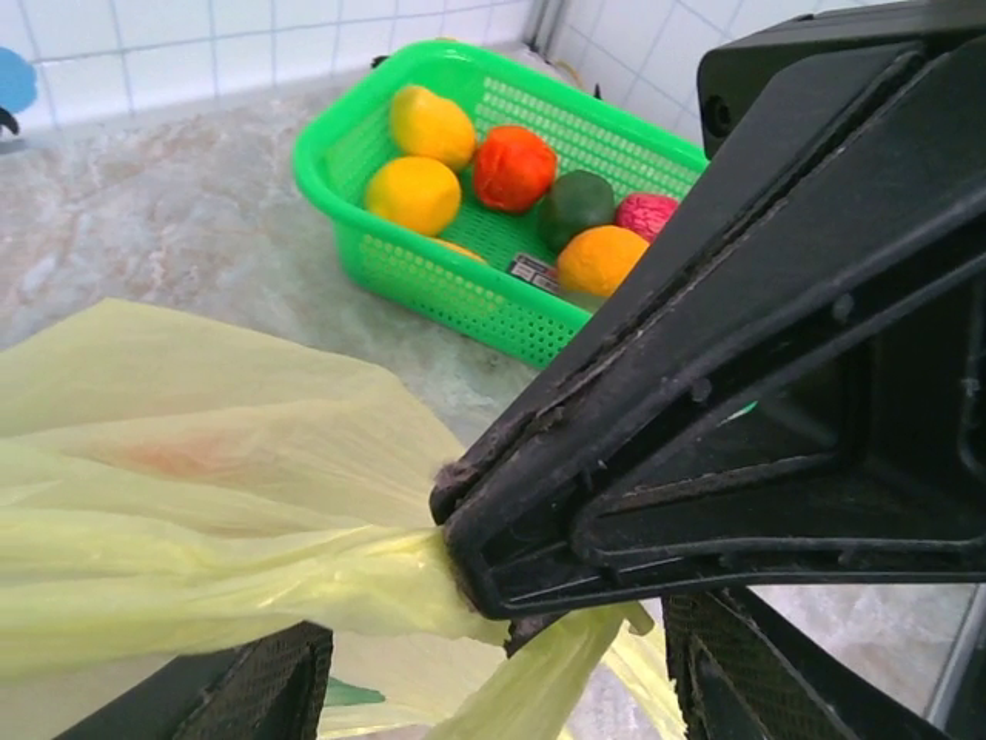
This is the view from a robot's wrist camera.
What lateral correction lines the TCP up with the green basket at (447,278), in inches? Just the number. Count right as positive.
-1.2

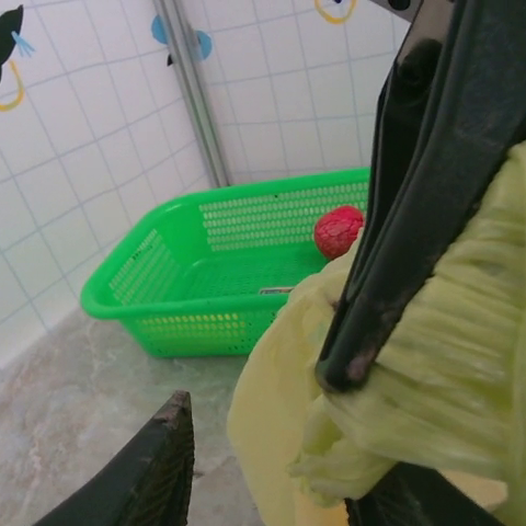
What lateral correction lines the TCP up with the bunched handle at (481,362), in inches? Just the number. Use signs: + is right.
+1.0

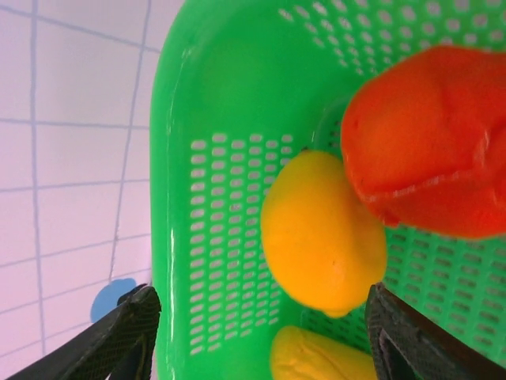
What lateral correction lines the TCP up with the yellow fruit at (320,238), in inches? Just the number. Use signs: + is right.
+1.0

